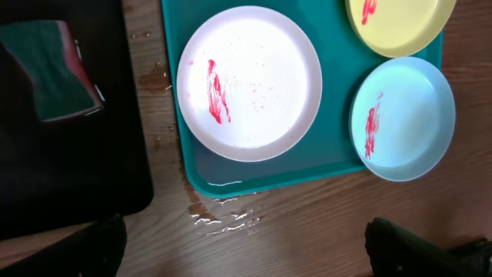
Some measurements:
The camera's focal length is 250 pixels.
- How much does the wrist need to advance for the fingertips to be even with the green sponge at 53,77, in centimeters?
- 17.0 cm
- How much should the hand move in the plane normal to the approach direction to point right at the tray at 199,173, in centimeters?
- left 6.2 cm; down 11.2 cm
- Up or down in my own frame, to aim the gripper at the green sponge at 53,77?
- up
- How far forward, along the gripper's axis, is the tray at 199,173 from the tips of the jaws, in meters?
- 0.203 m
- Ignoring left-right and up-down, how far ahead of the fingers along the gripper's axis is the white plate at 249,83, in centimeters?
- 25.0 cm
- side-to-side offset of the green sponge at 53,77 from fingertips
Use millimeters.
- left 187 mm
